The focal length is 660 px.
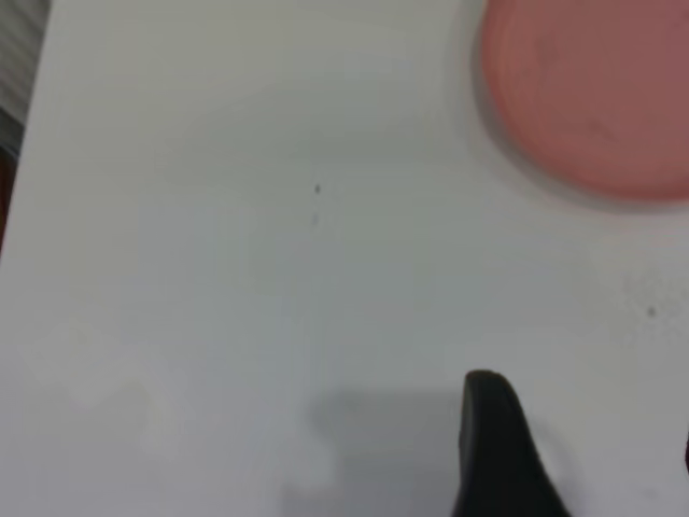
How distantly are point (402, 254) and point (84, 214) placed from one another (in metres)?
0.214

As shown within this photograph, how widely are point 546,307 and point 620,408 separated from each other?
0.226 ft

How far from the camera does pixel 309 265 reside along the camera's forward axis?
0.417m

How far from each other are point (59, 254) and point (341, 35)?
23.8cm

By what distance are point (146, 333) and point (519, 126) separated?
26.8 cm

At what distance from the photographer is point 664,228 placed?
39.3cm

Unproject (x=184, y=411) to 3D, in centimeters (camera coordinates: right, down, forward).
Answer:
(-10.3, 9.0, 40.8)

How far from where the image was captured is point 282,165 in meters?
0.433

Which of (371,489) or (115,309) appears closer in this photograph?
(371,489)

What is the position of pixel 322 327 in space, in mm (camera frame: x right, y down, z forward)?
(-18, 38, 408)

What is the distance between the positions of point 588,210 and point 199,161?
0.821 ft

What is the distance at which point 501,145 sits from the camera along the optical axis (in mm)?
416

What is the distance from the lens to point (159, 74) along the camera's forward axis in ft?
1.501

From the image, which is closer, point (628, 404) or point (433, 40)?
point (628, 404)

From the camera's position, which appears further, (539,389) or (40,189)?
(40,189)

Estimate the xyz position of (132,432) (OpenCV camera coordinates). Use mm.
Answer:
(-135, 103, 410)

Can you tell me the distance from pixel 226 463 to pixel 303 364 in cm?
7.4

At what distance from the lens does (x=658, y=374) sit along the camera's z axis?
37.7cm

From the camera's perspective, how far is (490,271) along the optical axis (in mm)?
401

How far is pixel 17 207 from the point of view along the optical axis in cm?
45.1

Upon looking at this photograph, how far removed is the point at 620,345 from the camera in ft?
1.257
